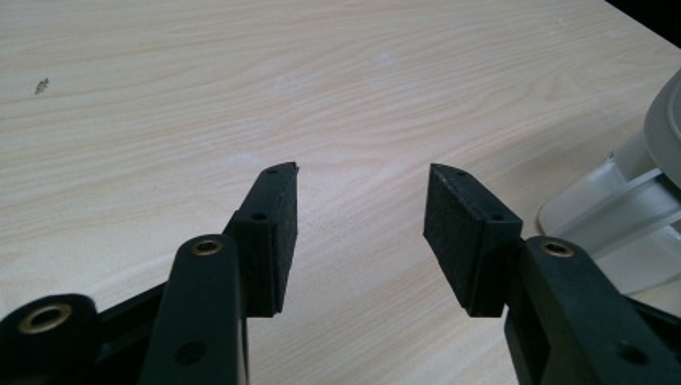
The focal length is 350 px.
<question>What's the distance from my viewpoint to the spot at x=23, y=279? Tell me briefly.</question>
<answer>Measured from the camera, the spot at x=23, y=279 is 0.164 m away.</answer>
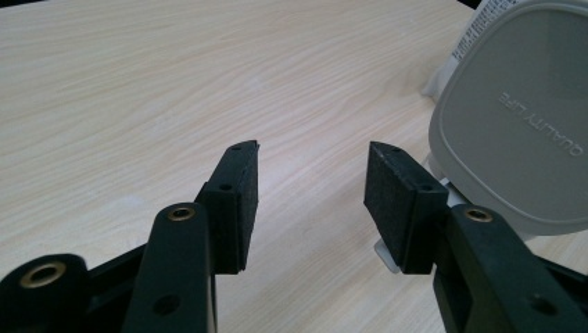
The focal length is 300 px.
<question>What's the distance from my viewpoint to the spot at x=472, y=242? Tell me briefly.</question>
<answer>Measured from the camera, the spot at x=472, y=242 is 0.065 m away.</answer>
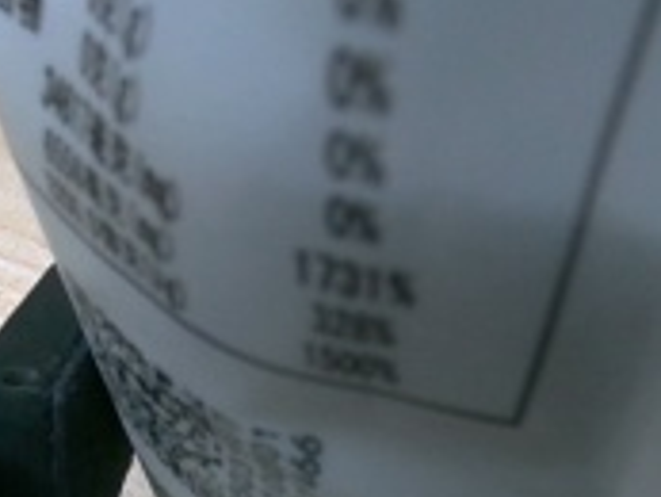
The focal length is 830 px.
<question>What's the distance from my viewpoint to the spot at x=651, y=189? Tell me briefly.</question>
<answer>Measured from the camera, the spot at x=651, y=189 is 0.035 m away.</answer>
